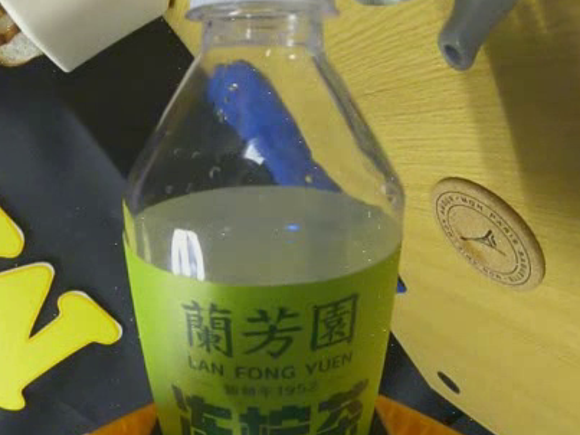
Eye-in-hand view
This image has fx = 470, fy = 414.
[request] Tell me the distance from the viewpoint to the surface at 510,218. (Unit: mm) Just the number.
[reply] 297
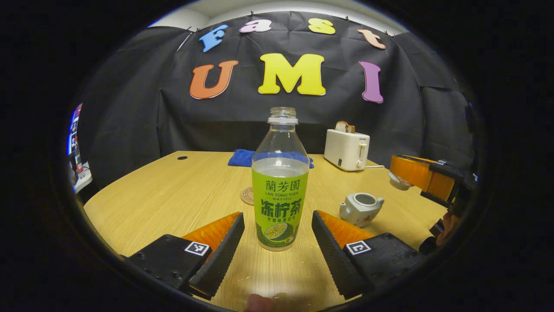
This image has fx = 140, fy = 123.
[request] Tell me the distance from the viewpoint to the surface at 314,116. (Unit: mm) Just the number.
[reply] 601
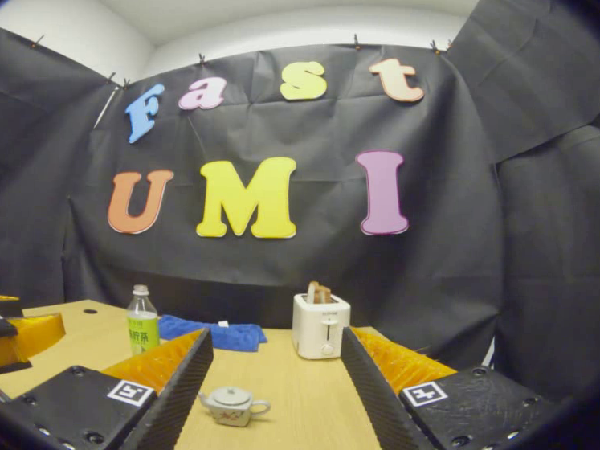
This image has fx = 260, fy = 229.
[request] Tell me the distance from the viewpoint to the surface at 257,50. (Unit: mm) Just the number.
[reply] 1259
